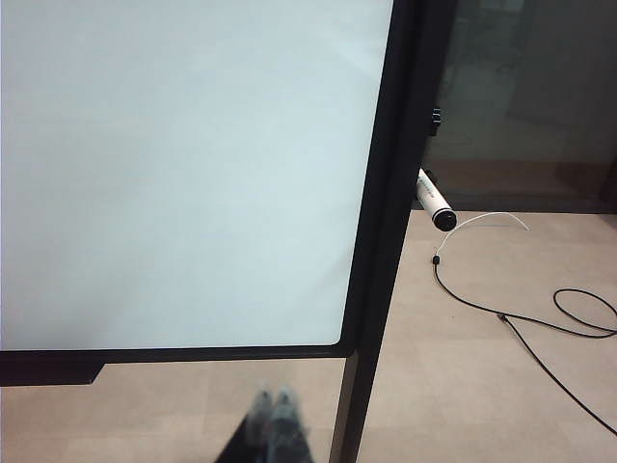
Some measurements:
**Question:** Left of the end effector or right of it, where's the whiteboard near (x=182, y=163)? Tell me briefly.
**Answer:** Looks like left.

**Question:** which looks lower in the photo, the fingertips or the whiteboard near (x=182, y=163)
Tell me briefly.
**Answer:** In the photo, the fingertips appear lower than the whiteboard near (x=182, y=163).

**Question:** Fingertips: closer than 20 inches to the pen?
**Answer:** Yes.

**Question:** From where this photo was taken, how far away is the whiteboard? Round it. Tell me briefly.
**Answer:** Around 12 inches.

